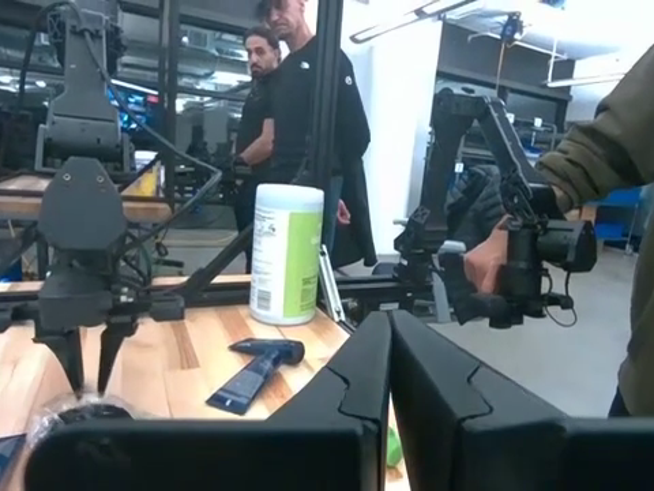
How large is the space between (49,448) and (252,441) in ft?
0.054

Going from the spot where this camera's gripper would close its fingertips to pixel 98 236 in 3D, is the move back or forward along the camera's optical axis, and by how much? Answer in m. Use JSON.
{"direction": "forward", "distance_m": 0.264}

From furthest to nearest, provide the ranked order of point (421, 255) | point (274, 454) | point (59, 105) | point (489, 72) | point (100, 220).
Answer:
1. point (489, 72)
2. point (421, 255)
3. point (59, 105)
4. point (100, 220)
5. point (274, 454)

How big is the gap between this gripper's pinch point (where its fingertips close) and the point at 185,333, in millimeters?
601

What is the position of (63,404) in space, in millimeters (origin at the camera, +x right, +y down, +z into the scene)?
(-259, 157, 445)

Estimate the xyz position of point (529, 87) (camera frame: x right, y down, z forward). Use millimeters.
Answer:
(2220, -1726, 4709)

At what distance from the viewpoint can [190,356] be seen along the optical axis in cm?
58.5

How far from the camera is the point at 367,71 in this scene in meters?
3.837

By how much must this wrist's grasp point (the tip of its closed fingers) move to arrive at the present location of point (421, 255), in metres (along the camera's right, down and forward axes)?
(0.177, 0.001, 0.781)

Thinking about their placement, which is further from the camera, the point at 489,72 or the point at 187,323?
the point at 489,72

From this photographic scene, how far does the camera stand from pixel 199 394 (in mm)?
498

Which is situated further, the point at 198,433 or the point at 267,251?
the point at 267,251

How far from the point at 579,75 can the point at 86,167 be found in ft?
18.532

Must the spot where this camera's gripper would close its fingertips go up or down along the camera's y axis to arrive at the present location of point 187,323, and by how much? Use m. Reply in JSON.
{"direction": "down", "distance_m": 0.101}

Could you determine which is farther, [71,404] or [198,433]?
[71,404]

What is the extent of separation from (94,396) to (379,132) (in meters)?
3.734

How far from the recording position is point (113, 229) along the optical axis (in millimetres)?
379

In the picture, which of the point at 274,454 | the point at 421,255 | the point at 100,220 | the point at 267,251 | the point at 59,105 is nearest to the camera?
the point at 274,454

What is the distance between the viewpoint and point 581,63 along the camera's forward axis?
15.680 ft

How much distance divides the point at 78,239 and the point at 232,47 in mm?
4063

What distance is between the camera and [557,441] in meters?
0.036

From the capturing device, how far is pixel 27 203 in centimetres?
173.4

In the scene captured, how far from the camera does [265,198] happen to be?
665mm

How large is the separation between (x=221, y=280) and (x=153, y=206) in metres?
1.269

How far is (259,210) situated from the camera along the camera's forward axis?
0.675 m

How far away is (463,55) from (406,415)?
4936mm

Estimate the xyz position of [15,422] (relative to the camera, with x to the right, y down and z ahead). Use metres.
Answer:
(-0.296, 0.169, 0.432)
